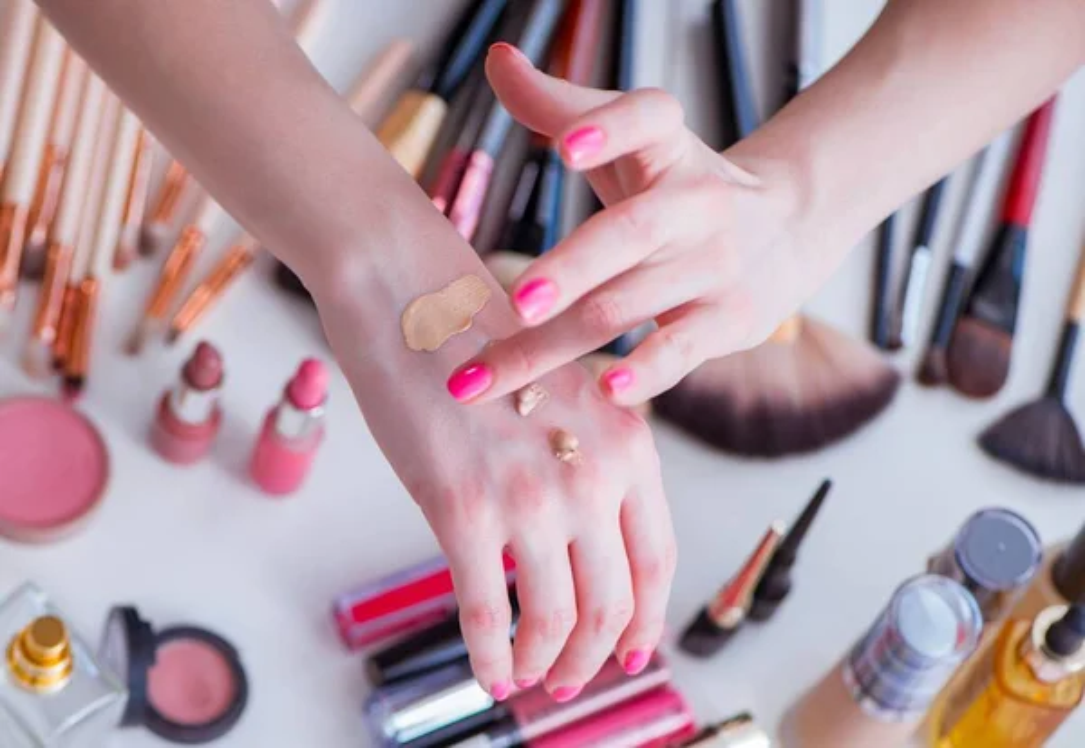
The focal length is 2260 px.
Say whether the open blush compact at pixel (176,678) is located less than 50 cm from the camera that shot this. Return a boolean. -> False
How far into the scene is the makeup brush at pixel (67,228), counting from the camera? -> 85.4 cm
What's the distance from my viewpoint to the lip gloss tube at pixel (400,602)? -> 84.5 cm
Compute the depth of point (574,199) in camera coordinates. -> 94.1 cm
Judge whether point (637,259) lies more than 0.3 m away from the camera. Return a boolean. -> True
